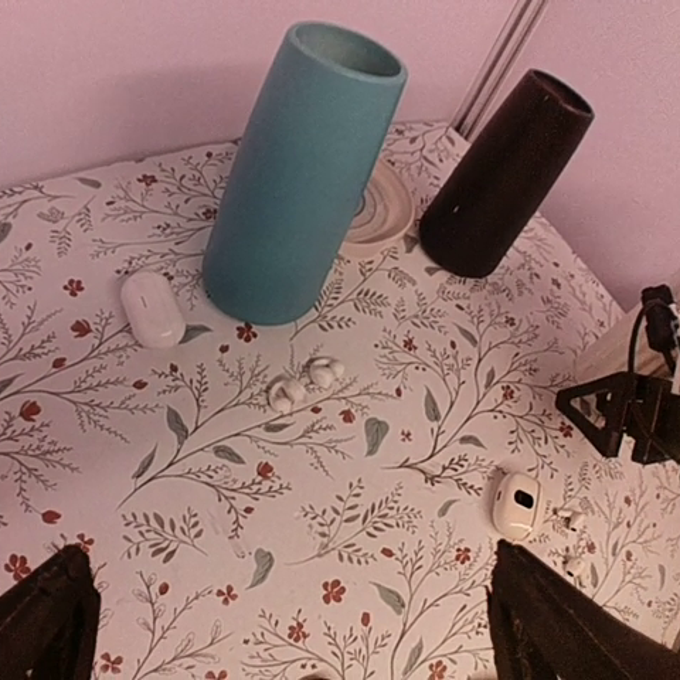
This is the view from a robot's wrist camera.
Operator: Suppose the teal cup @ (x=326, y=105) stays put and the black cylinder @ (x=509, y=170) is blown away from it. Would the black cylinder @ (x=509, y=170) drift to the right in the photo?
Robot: yes
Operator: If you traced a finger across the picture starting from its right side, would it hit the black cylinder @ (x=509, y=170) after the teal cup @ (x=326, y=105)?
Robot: no
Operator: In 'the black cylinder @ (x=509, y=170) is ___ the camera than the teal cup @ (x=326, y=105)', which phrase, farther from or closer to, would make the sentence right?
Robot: farther from
